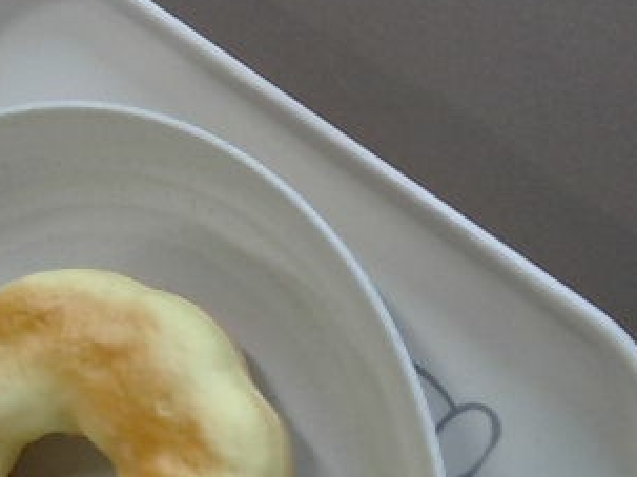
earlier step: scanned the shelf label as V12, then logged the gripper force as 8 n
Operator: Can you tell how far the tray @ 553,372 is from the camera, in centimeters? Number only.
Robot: 18.6
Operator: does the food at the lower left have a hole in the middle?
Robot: yes, it's ring-shaped with a hole in the middle.
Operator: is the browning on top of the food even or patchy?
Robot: patchy
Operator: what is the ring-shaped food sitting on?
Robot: the round plate
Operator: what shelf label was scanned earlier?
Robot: V12
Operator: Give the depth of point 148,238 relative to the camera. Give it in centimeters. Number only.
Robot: 22.5
